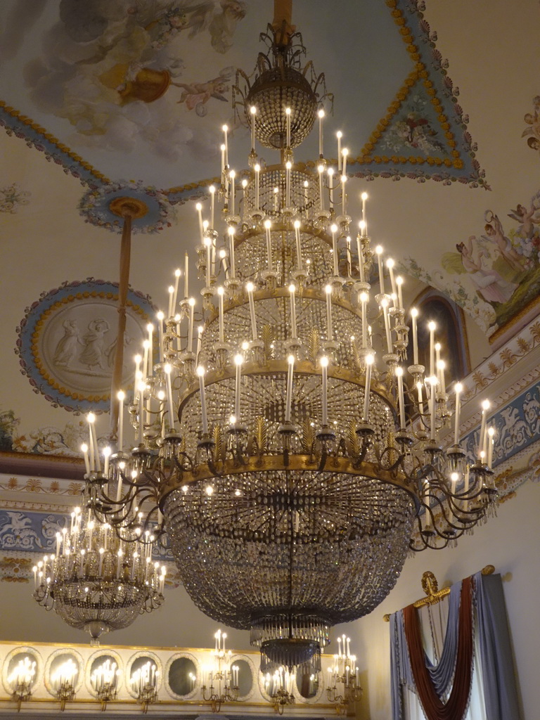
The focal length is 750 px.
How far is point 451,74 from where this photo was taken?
648 cm

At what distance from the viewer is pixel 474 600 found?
7137 mm

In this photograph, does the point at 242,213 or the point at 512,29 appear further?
the point at 512,29

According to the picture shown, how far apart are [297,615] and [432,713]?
481 cm

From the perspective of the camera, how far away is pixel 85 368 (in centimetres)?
1008

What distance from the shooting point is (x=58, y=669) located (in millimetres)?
8086

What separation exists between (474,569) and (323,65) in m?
5.03

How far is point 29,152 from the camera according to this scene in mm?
7441

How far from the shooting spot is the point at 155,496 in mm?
3637

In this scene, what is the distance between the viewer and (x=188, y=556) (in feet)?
11.1

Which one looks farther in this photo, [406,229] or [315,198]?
[406,229]

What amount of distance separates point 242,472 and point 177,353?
1.00m

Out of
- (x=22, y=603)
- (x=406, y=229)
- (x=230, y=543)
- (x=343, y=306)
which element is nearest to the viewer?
(x=230, y=543)

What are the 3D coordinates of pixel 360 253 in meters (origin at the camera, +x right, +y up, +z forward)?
(0.50, 0.59, 4.20)

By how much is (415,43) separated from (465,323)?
3488 mm

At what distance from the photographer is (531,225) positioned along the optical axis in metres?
7.05

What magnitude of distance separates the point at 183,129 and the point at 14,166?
178cm

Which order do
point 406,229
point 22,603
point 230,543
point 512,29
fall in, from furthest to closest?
point 22,603
point 406,229
point 512,29
point 230,543

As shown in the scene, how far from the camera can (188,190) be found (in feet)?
26.5

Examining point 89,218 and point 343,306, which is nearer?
point 343,306

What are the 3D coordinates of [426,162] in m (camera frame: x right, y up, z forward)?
(1.51, 1.91, 7.29)

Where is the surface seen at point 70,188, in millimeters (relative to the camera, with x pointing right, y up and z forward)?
(-2122, 1830, 8016)

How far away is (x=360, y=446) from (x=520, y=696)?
14.2 ft
